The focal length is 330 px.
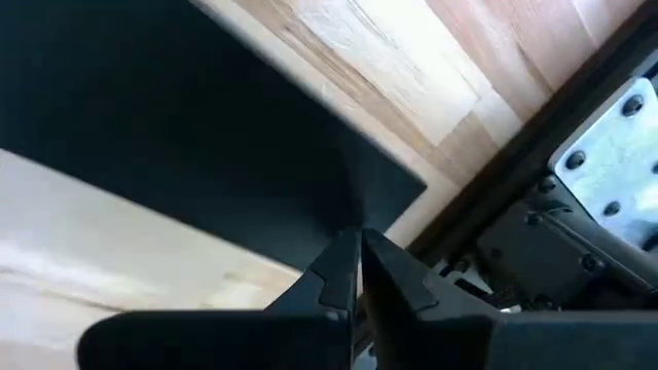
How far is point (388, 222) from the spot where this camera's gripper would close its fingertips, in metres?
0.05

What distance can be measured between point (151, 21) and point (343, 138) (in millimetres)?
74

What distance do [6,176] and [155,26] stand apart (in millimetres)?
70

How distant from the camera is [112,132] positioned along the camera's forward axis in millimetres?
107

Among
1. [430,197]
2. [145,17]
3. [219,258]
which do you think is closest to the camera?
[145,17]

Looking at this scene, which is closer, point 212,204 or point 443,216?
point 212,204

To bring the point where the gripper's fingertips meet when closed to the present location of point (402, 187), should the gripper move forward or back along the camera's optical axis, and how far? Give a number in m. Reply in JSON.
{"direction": "forward", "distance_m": 0.043}

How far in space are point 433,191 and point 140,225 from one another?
129mm

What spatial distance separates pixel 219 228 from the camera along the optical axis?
0.13 m

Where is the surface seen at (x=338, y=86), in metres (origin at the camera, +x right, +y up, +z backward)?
(0.003, 0.037, -0.124)

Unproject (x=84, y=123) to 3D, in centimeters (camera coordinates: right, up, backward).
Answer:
(-7.7, 2.0, -10.4)

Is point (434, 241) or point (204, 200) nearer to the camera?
point (204, 200)

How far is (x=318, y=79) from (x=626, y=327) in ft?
0.35

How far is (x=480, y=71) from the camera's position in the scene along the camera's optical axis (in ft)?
0.45

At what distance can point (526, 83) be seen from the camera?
0.15 m

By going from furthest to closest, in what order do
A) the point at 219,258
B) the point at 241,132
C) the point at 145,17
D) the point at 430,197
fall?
1. the point at 430,197
2. the point at 219,258
3. the point at 241,132
4. the point at 145,17

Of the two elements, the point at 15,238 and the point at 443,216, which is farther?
the point at 443,216

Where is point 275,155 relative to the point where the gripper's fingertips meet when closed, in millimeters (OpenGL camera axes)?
(-31, 30, -17)

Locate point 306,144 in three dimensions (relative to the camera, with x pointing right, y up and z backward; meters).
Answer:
(-0.009, 0.016, -0.128)

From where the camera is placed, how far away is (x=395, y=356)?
70 mm

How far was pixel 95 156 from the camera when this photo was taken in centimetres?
10.9

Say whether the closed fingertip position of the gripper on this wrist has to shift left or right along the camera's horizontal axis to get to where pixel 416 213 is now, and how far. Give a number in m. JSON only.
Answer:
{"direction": "right", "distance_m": 0.033}

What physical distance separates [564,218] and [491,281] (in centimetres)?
4.0

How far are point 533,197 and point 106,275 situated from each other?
0.18 m

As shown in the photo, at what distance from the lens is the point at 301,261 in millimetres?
153

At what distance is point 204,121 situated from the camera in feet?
0.37

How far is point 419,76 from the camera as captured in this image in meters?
0.13
